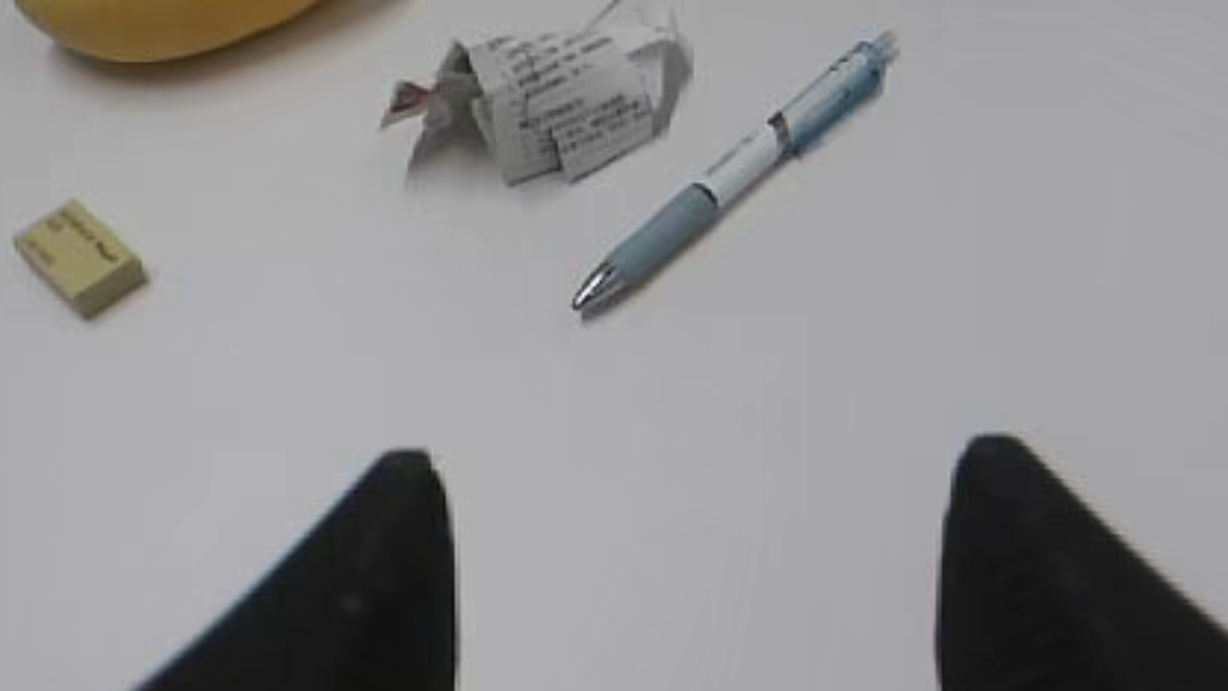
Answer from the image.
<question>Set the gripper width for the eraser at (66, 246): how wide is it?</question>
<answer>Roughly 0.8 inches.</answer>
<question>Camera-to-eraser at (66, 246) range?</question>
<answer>Roughly 16.1 inches.</answer>
